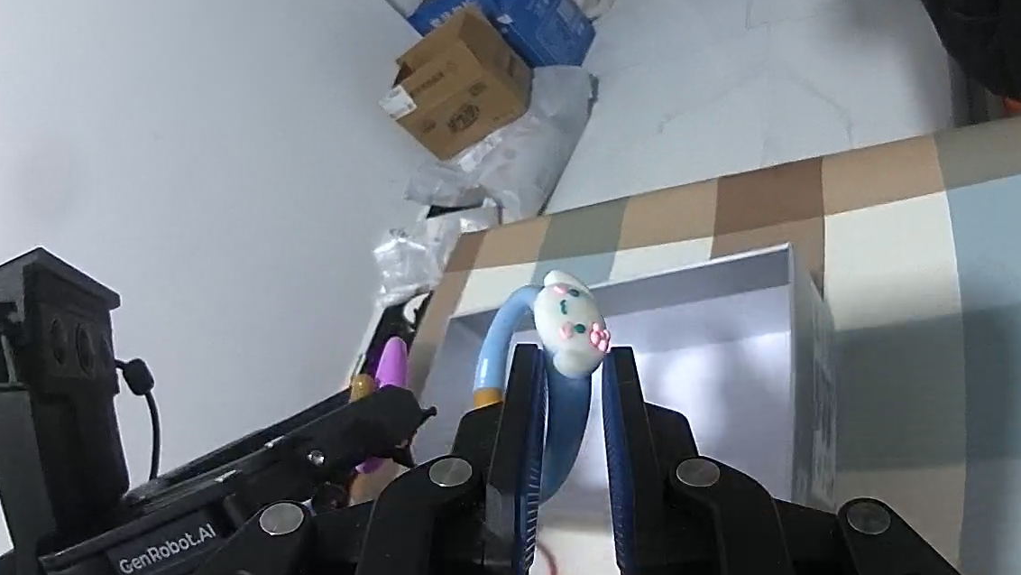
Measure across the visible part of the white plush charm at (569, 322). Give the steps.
True size ≈ 1.4 cm
Endpoints: (539, 337), (598, 309)
Apparent size = √((598 - 539)² + (337 - 309)²) = 65 px
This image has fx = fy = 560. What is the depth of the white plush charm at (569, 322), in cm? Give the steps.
Depth = focal length × true size / apparent size = 560 × 1.4 / 65 = 12.1 cm
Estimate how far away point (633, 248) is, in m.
0.33
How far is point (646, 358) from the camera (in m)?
0.27
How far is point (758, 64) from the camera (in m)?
1.03
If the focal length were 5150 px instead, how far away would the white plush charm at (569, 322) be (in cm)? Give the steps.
Depth = focal length × true size / apparent size = 5150 × 1.4 / 65 = 110.9 cm
